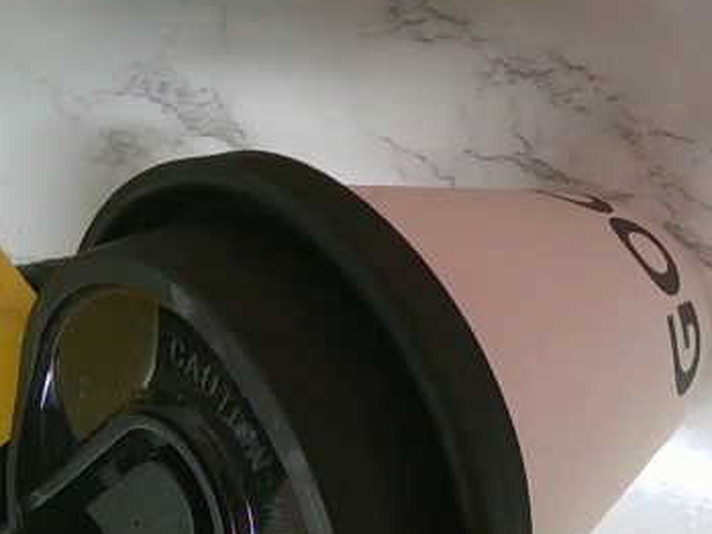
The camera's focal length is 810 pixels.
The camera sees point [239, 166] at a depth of 4 in.
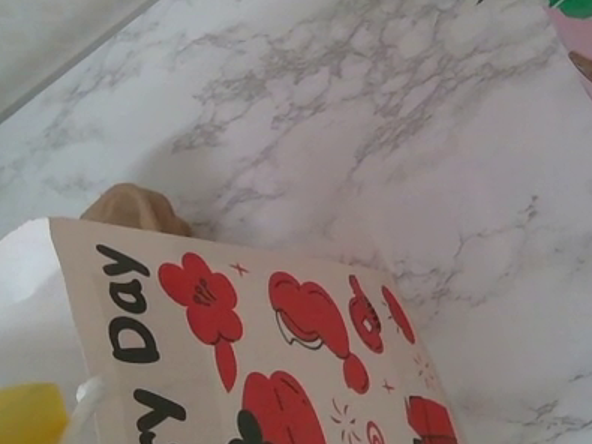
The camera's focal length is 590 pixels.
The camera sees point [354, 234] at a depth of 17 in.
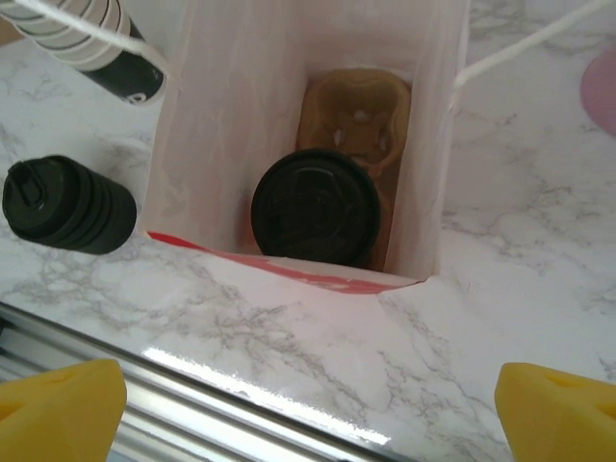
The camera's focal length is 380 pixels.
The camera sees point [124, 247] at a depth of 17 in.
